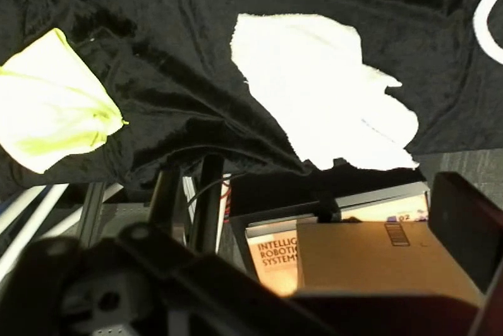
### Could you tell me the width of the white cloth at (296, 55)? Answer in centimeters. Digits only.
12.5

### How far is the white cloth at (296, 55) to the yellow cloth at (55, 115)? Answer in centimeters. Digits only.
31.5

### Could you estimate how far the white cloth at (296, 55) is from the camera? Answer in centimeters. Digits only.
55.3

